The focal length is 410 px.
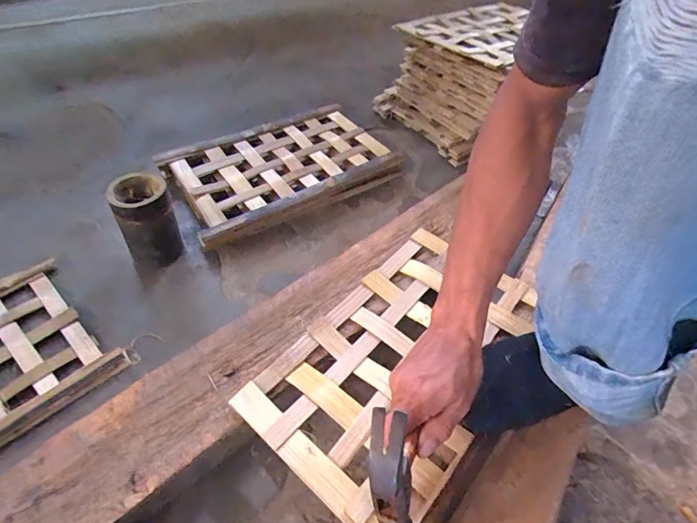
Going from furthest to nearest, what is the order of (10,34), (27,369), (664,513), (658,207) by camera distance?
(10,34) → (27,369) → (664,513) → (658,207)

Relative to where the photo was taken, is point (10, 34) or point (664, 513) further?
point (10, 34)

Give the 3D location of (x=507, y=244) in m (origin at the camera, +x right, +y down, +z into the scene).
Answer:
(0.148, -0.016, 0.376)

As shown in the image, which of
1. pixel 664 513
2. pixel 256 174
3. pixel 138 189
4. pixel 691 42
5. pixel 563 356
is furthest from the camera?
pixel 256 174

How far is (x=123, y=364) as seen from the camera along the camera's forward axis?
1.612ft

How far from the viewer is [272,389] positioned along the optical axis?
429 mm

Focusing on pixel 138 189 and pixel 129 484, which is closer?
pixel 129 484

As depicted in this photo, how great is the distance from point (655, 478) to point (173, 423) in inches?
20.14

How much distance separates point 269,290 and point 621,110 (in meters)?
0.49

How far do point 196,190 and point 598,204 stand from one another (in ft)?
1.99

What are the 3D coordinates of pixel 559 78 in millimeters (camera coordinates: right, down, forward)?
(165, -143, 316)

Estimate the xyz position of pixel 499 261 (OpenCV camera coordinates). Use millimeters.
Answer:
(139, 0, 373)

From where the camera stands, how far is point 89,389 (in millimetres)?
472

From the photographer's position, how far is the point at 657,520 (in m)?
0.41

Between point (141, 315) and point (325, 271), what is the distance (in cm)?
25.1

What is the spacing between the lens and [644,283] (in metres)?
0.21

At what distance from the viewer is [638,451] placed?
45.2 cm

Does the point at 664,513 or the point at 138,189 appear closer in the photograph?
the point at 664,513

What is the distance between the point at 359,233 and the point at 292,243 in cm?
11.1

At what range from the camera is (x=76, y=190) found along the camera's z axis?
2.407 ft

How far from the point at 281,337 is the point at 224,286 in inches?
6.17

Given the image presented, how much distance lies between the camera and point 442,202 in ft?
2.12

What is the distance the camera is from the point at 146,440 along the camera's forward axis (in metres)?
0.40
